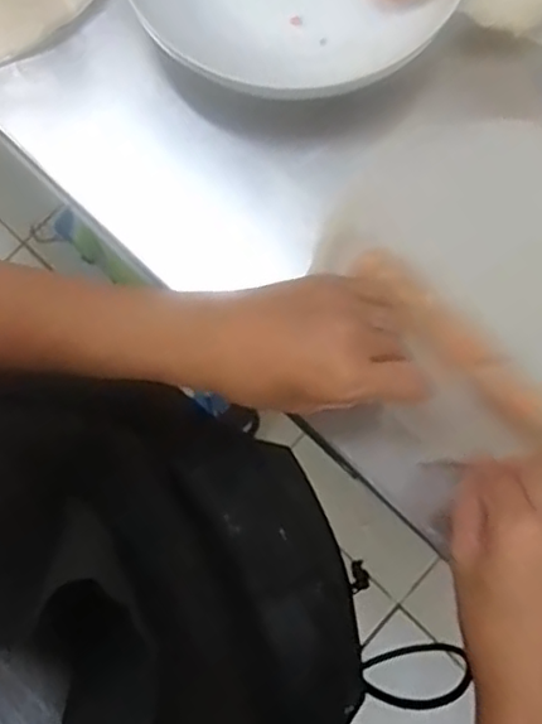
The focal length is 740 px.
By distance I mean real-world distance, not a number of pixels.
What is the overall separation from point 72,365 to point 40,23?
10.01 inches

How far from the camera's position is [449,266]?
0.46m

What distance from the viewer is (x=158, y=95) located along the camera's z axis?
18.17 inches

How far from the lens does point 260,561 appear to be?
1.514ft

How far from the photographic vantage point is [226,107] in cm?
46.3

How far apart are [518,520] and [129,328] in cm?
20.5

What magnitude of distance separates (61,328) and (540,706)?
0.28m

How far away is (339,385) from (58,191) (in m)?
0.24

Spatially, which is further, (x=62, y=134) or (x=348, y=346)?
(x=62, y=134)

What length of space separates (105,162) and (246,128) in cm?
9.5

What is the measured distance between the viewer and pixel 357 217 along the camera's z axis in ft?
1.51

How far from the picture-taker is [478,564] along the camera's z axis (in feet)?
1.21

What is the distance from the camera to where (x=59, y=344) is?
348mm

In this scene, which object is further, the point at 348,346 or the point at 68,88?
the point at 68,88

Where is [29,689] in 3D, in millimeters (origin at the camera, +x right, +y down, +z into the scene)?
(-75, 100, 241)

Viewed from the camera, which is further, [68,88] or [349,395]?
[68,88]

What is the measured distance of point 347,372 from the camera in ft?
1.16

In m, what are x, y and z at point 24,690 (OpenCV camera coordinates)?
(-0.077, 0.101, 0.240)

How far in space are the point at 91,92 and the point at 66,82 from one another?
1.9cm

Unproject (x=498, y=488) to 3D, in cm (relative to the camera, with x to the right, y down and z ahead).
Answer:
(11.2, 6.1, 37.1)

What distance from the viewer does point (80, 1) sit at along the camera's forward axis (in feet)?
1.52
